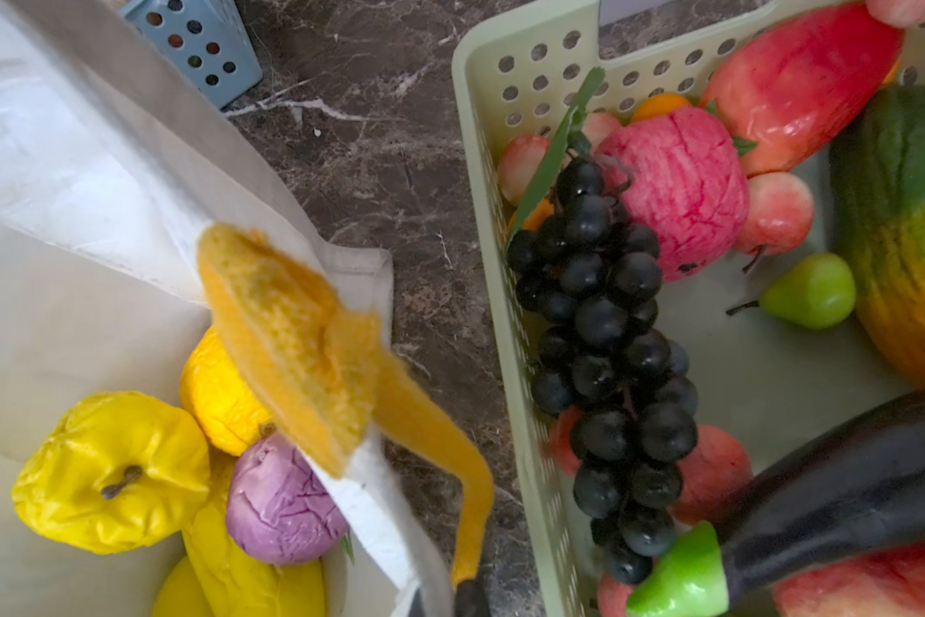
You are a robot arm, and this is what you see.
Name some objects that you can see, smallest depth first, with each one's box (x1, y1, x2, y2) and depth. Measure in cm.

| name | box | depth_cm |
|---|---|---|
| purple artificial vegetable | [226, 432, 348, 566] | 17.2 |
| pink wrinkled ball | [597, 108, 749, 281] | 17.6 |
| yellow artificial fruit | [11, 392, 210, 554] | 18.2 |
| red artificial fruit | [701, 3, 904, 176] | 18.5 |
| green pear | [727, 253, 856, 330] | 18.7 |
| red artificial fruit | [548, 406, 583, 479] | 19.5 |
| yellow artificial fruit | [180, 328, 272, 457] | 19.9 |
| yellow artificial fruit | [630, 93, 692, 123] | 21.9 |

